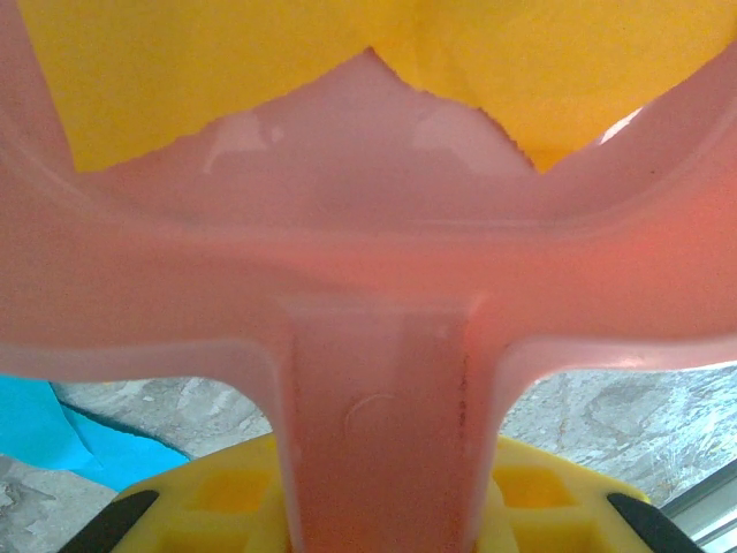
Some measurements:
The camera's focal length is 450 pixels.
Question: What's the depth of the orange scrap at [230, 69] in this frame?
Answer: about 68mm

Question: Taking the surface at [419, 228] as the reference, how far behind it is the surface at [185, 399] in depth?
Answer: about 61mm

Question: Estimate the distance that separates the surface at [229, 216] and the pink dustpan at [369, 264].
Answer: about 25mm

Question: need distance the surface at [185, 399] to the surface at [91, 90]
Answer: about 96mm

